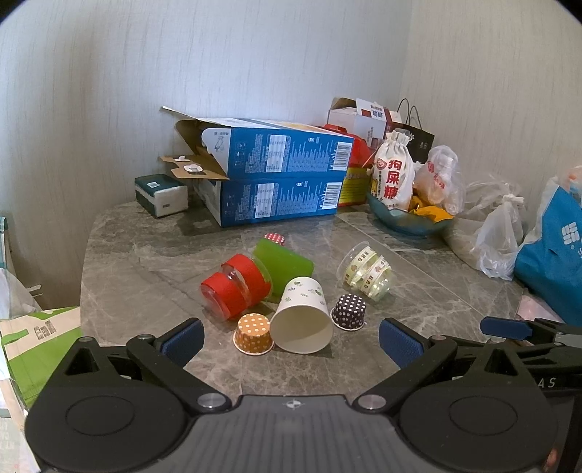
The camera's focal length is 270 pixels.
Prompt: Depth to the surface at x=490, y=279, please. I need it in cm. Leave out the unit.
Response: 51.5

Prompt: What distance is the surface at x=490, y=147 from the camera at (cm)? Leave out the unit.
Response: 70.4

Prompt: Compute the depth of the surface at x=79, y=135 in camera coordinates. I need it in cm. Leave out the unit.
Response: 44.6

